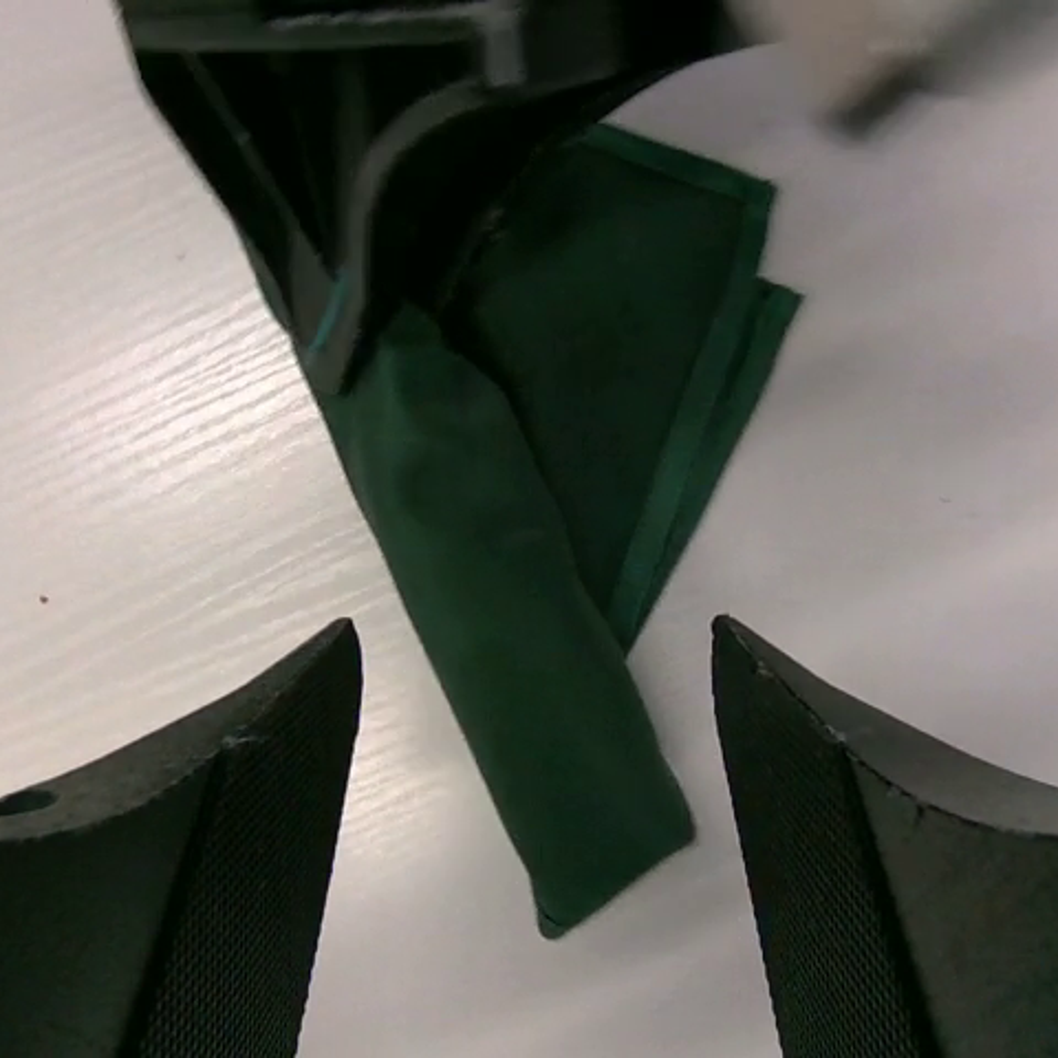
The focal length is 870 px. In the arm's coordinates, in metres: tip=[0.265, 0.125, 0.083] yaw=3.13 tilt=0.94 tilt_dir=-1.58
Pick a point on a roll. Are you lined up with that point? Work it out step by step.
Roll: at (527, 684)
Where the gripper would land if lowered straight down: (533, 638)
Offset right in the picture: about -0.002 m
Offset up in the picture: about -0.010 m
Picture right, in the arm's axes = (cos(yaw), sin(yaw)) = (cos(3.13), sin(3.13)) = (-1.000, 0.012)
Picture up, in the arm's axes = (-sin(yaw), cos(yaw)) = (-0.012, -1.000)
Move = offset right * picture right + offset up * picture up = -0.002 * (-1.000, 0.012) + (-0.010) * (-0.012, -1.000) = (0.002, 0.010) m
New position = tip + move = (0.265, 0.125) + (0.002, 0.010) = (0.267, 0.135) m
Distance to move = sqrt(0.002^2 + 0.010^2) = 0.010 m
Lined up (within 0.02 m)? 0.010 < 0.02, so yes
